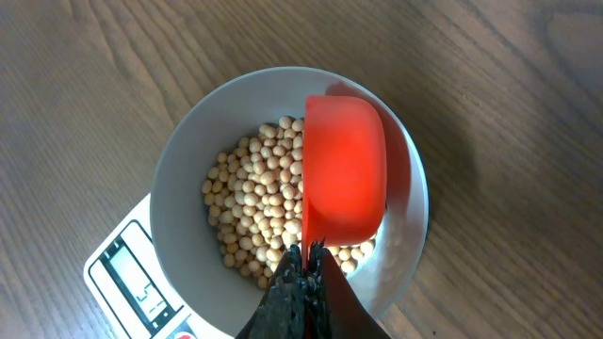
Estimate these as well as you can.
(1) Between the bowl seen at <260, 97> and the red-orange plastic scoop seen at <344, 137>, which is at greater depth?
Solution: bowl
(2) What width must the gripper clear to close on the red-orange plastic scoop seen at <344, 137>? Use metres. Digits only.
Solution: 0.030
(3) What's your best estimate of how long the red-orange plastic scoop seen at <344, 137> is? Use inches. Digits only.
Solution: 2.2
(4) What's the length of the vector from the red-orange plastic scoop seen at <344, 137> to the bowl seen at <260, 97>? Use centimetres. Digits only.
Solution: 6.0
